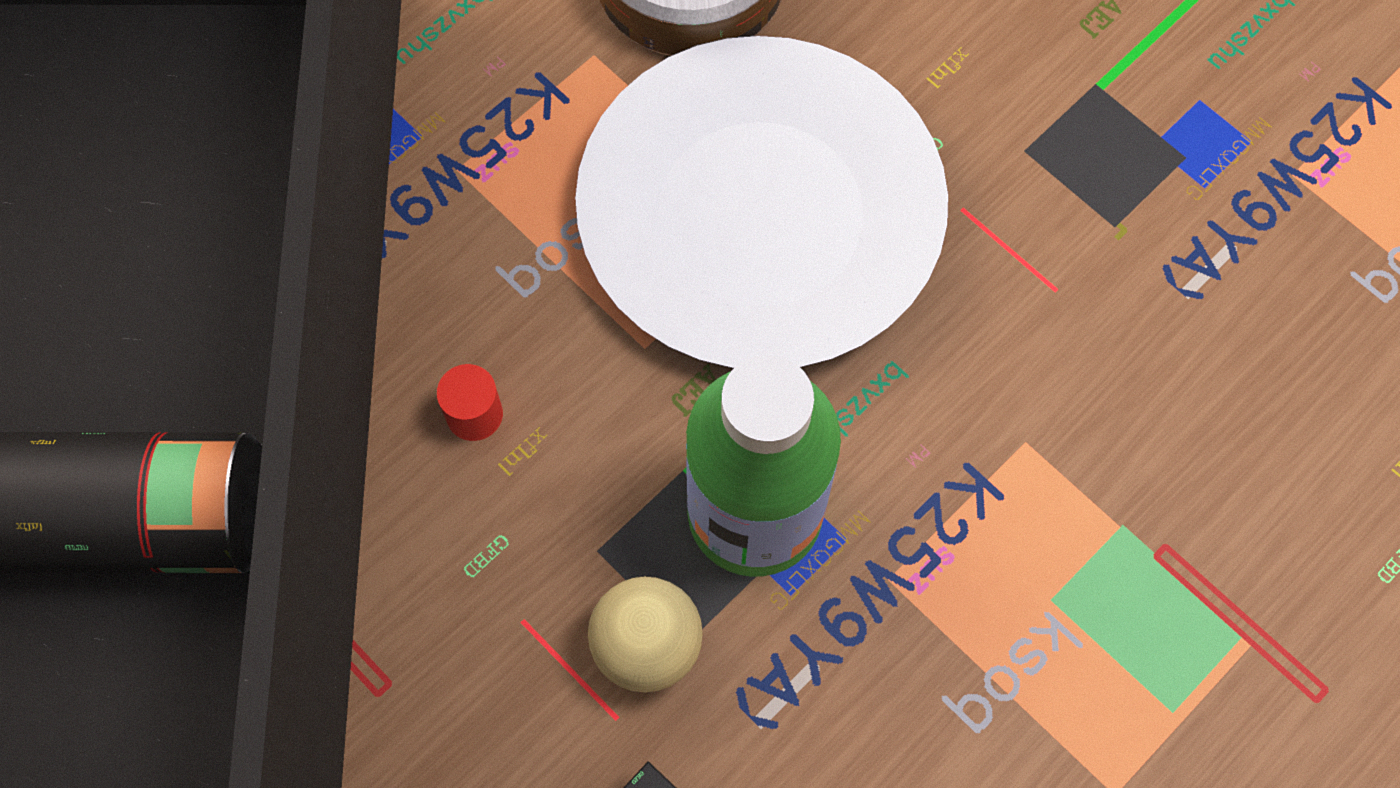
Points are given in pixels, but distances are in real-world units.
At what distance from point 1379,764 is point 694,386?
0.983 feet

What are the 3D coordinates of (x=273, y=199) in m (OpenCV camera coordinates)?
(-0.181, -0.082, 0.716)

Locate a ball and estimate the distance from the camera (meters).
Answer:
(645, 634), 0.610 meters

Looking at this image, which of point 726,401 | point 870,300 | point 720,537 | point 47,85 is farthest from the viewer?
point 47,85

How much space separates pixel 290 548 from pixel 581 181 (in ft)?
0.725

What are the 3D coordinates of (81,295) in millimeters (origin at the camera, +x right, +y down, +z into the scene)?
(-256, -41, 700)

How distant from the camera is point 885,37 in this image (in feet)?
2.454

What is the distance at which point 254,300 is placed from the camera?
27.54 inches

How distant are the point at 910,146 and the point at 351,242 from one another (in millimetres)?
236

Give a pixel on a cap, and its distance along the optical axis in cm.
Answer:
[470, 402], 65.9 cm

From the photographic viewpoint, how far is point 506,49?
745 millimetres

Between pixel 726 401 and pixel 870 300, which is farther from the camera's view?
pixel 870 300

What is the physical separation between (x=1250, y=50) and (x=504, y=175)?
1.091 feet

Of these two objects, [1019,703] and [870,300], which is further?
[870,300]

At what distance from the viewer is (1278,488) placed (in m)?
0.675

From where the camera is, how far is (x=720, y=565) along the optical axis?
26.02 inches

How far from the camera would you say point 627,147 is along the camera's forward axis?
0.713 m

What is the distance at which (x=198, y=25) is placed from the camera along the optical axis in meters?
0.746

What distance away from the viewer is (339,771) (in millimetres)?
629
